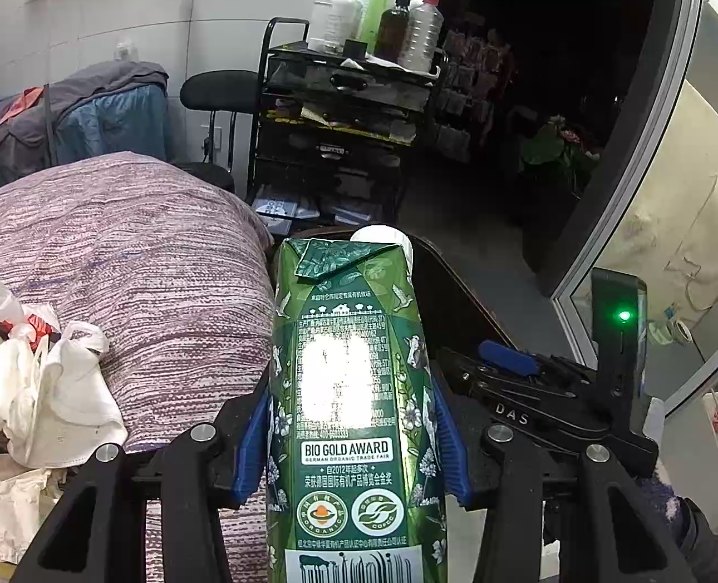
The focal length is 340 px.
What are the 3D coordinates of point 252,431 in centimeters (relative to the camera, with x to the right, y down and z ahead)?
(-2.7, 3.7, 8.1)

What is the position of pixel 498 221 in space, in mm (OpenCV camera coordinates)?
(931, -459, 2109)

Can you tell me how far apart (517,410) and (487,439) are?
4.35 inches

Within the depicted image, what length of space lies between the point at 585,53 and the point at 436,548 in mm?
3476

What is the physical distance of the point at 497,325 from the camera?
0.348 meters

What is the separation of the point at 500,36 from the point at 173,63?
2.454m

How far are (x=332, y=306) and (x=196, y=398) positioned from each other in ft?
0.357

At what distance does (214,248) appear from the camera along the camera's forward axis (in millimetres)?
250

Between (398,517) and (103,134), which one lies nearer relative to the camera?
(398,517)

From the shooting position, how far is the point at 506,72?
84.13 inches

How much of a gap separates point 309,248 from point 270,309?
135mm

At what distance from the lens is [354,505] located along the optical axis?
2.88 inches

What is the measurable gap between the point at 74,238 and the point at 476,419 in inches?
12.56

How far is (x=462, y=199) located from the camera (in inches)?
87.85

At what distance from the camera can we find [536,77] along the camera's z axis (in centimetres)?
222.1

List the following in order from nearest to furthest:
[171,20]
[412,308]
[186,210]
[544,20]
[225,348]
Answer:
1. [412,308]
2. [225,348]
3. [186,210]
4. [171,20]
5. [544,20]

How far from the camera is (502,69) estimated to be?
6.988 ft

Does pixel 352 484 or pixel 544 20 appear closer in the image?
pixel 352 484

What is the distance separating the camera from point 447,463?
0.080m

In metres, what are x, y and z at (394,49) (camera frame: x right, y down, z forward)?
(0.074, -0.489, 0.564)

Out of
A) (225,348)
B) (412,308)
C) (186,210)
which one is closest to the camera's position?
(412,308)

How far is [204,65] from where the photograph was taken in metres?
0.912

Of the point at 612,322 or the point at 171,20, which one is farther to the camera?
the point at 171,20
